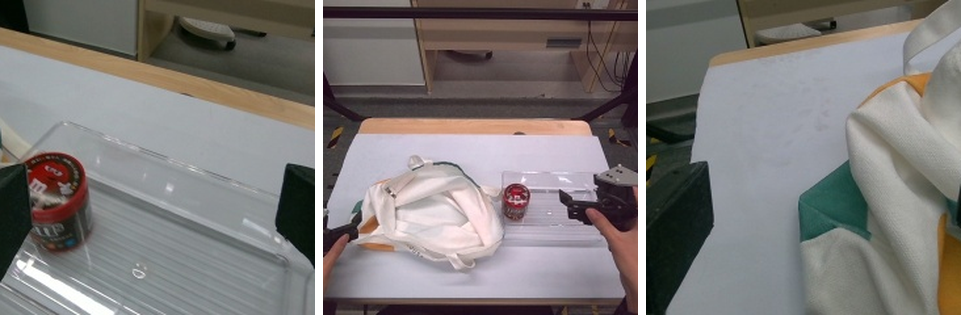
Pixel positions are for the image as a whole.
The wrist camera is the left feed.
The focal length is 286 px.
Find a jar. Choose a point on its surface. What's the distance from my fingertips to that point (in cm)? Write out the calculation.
Where the fingertips would meet: at (151, 179), depth ~ 11.2 cm
Jar: at (58, 200), depth ~ 22.5 cm
Forward = object depth - fingertip depth = 22.5 - 11.2 = 11.3 cm
Right of the fingertips ~ -6.4 cm
Down from the fingertips ~ 2.5 cm
Straight-line distance = sqrt(forward**2 + right**2 + down**2) = sqrt(11.3**2 + (-6.4)**2 + 2.5**2) = 13.2 cm
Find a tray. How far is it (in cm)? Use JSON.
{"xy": [219, 197], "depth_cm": 32.5}
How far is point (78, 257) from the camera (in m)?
0.273
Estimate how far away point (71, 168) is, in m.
0.246
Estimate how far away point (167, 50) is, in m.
1.733
